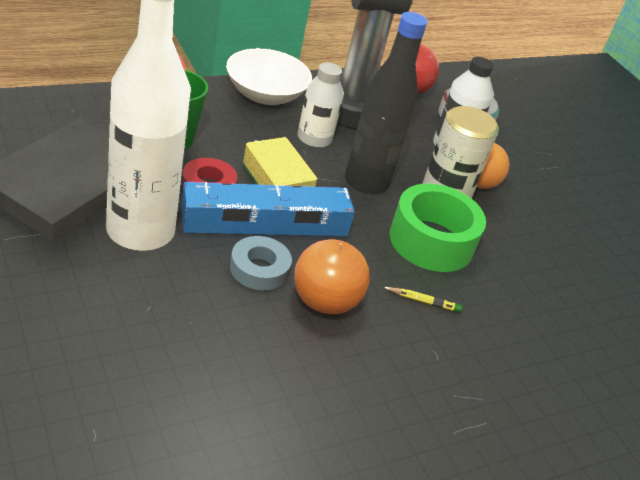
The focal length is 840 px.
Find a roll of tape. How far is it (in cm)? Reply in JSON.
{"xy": [443, 213], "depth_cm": 104.2}
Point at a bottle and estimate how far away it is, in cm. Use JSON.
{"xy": [321, 107], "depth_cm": 108.6}
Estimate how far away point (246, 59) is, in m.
1.209
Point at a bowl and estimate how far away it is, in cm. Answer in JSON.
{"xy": [268, 75], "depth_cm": 122.3}
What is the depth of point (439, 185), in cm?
103.3
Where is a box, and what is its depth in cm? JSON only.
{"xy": [265, 209], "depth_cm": 94.9}
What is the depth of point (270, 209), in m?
0.951
